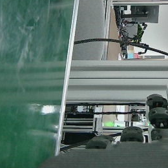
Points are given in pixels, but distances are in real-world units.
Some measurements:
* **point-to-point distance the spot at pixel (37, 24)–the spot at pixel (110, 165):** 17.5 centimetres
* **3D dist the spot at pixel (141, 73) to the spot at pixel (15, 83):** 26.8 centimetres
* **range to the spot at pixel (110, 165):** 8.7 centimetres
* **Euclidean the spot at pixel (70, 24)–the spot at pixel (21, 50):** 12.8 centimetres
* **less depth (the spot at pixel (70, 24) vs the spot at pixel (109, 104)):** the spot at pixel (70, 24)
* **viewer distance to the spot at pixel (15, 83):** 20.7 centimetres
* **measured depth of the spot at pixel (37, 24):** 24.2 centimetres
* **nearer the camera, the spot at pixel (141, 73) or the spot at pixel (21, 50):** the spot at pixel (21, 50)
